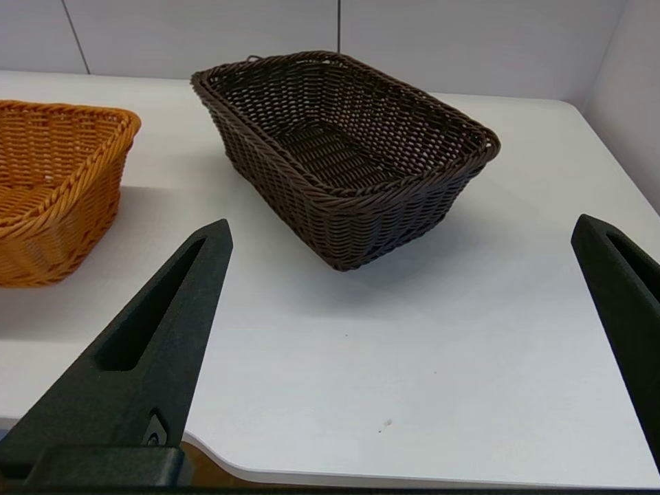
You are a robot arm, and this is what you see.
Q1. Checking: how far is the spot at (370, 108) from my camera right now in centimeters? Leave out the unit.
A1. 50.7

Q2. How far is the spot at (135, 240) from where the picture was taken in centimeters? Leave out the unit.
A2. 44.2

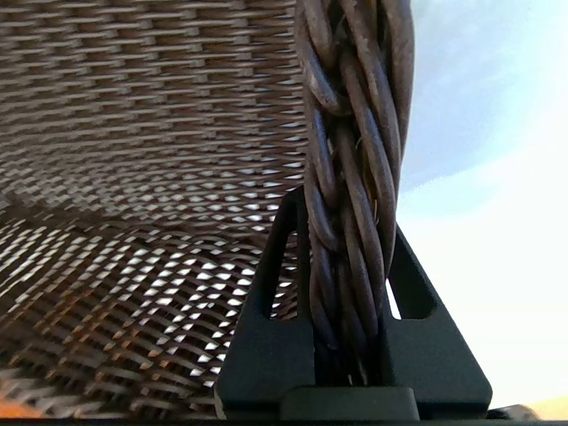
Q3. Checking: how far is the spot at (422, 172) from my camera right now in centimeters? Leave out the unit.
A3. 28.8

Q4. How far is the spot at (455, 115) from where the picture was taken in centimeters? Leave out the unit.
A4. 25.9

